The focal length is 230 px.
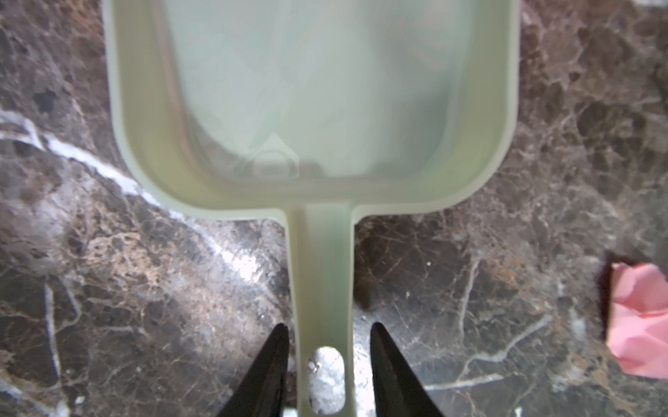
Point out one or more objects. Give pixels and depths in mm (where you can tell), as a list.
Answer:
- pink scrap (641, 322)
- pale green dustpan (314, 90): 90 mm

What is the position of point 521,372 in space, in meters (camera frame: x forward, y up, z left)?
(0.117, -0.073, -0.089)

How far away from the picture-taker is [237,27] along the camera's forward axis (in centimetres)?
8.4

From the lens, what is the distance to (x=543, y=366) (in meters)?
0.117

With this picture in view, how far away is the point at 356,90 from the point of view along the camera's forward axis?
90mm

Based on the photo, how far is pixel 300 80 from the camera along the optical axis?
89 mm

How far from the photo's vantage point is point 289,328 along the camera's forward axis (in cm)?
10.7

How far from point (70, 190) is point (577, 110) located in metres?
0.208

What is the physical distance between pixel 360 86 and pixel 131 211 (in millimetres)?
105

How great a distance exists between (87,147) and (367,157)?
112mm

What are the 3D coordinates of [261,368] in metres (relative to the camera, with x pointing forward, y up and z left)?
(0.074, -0.047, 0.023)

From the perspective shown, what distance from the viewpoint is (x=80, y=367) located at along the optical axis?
0.107 m

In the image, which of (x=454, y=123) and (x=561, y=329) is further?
(x=561, y=329)

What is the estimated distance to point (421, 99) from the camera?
0.303ft

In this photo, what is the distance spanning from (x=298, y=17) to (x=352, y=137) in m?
0.045

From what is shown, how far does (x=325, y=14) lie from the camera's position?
0.280 feet

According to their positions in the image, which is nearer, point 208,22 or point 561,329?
point 208,22
